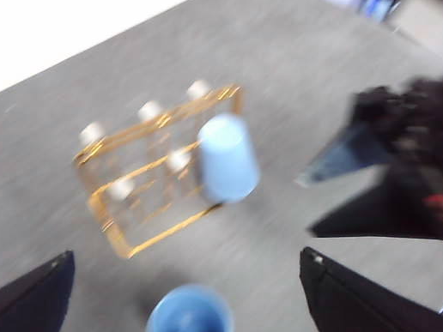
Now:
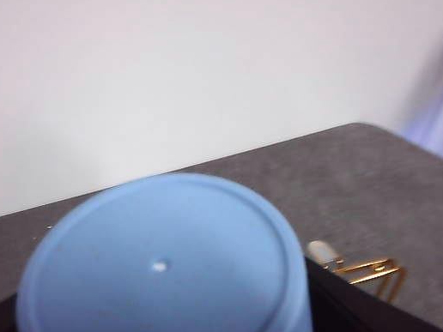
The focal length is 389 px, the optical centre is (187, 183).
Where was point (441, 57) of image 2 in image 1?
out of view
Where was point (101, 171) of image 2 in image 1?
[36, 53]
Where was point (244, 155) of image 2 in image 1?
[156, 17]
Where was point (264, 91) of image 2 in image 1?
out of view
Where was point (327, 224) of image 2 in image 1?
[223, 68]
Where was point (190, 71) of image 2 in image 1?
out of view
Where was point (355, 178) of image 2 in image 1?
[247, 24]
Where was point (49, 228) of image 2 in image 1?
[8, 108]
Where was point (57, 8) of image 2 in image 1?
out of view
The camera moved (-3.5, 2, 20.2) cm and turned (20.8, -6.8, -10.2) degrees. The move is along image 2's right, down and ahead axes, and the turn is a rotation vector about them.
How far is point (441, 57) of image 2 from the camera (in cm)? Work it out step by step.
Match in image 1: out of view, so can't triangulate
Depth by eye: about 96.6 cm
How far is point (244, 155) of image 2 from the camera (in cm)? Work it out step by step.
Match in image 1: (156, 17)
Lens distortion: small
Without the rotation = (156, 17) rotated by (-20.8, 6.8, 10.2) degrees = (219, 168)
Disparity in x = 219 - 244 = -25 px
Pixels from centre = 219 - 187 = 32 px
Depth = (focal length * move right - pixels from centre * move ahead) / disparity = (389 * (-3.5) - 32 * 20.2) / (-25) = (-1361.5 - 646.4) / (-25) = -2007.9 / (-25) = 80.3 cm
